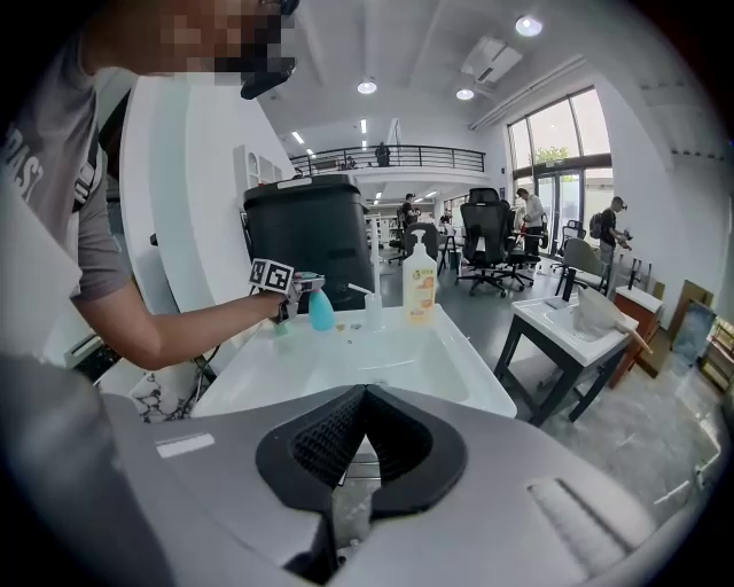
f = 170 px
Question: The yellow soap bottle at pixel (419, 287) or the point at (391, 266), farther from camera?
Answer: the point at (391, 266)

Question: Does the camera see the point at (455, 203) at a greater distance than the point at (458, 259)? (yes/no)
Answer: yes

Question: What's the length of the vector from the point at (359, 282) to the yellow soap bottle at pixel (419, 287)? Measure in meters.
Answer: approx. 0.37 m

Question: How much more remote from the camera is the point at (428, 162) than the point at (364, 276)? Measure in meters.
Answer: approx. 4.34 m

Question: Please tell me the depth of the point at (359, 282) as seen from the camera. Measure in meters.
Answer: approx. 0.83 m

